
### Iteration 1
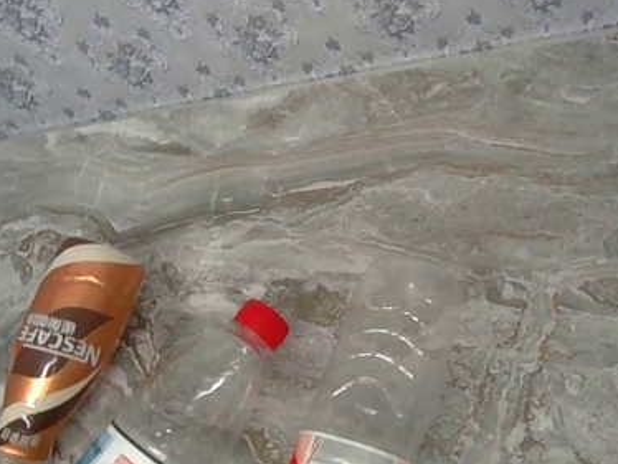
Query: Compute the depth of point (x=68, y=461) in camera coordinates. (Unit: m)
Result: 0.410 metres.

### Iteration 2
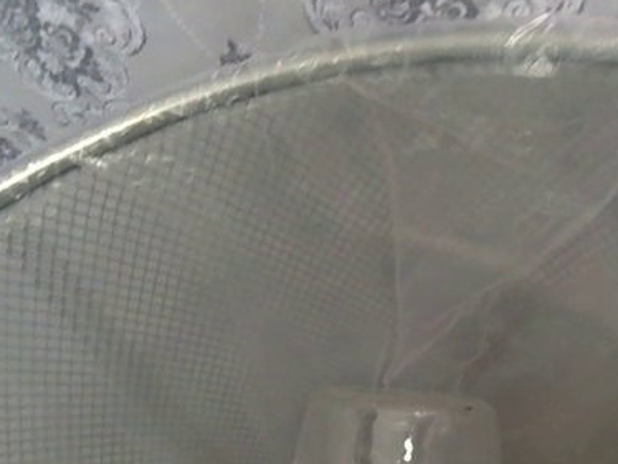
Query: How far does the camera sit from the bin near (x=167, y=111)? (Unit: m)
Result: 0.160 metres.

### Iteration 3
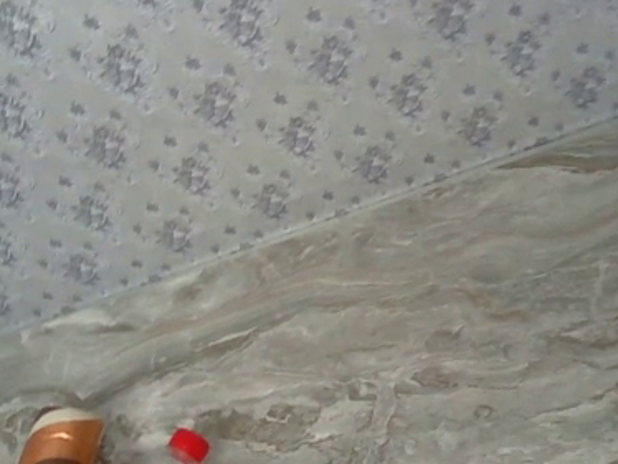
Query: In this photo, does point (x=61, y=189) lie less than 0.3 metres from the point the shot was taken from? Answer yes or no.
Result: No.
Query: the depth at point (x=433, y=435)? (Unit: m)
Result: 0.488 metres.
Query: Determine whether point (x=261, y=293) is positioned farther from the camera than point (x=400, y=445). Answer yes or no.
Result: Yes.
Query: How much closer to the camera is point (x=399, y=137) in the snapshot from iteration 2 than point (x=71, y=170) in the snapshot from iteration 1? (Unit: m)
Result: 0.407 metres.

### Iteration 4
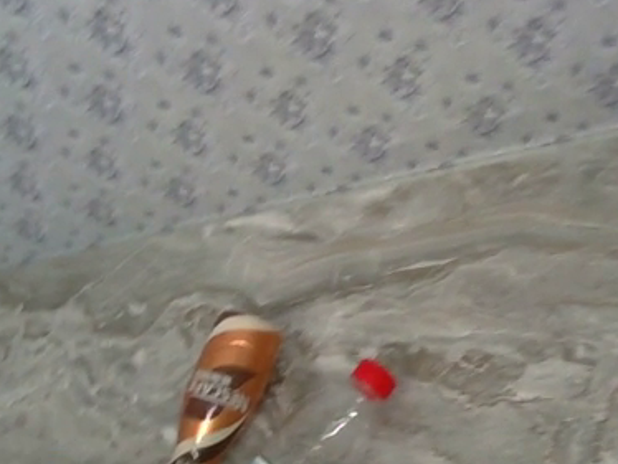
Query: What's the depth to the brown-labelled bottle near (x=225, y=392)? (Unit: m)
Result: 0.502 metres.
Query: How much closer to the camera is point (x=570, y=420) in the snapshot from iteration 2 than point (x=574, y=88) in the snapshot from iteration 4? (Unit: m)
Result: 0.343 metres.
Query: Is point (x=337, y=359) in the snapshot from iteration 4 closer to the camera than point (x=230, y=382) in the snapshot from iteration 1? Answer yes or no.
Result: No.
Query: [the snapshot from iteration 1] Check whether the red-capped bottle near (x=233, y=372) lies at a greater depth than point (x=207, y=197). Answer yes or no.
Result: No.
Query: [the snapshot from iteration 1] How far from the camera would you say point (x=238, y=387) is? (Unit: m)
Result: 0.381 metres.
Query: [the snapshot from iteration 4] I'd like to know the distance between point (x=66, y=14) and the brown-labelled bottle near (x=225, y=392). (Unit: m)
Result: 0.358 metres.
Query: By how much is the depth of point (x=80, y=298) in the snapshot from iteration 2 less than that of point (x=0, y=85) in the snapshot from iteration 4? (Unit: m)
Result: 0.491 metres.
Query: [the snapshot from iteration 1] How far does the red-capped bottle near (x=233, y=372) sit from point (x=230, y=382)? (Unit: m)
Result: 0.006 metres.
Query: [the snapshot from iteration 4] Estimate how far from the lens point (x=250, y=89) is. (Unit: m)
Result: 0.618 metres.
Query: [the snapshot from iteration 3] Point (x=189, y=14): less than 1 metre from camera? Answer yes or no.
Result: Yes.
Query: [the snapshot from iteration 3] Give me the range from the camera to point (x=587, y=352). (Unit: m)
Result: 0.483 metres.
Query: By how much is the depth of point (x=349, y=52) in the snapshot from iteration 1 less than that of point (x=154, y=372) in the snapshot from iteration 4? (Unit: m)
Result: 0.083 metres.
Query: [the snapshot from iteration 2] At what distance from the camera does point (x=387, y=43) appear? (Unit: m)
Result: 0.152 metres.
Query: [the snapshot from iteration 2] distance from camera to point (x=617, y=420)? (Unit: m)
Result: 0.203 metres.
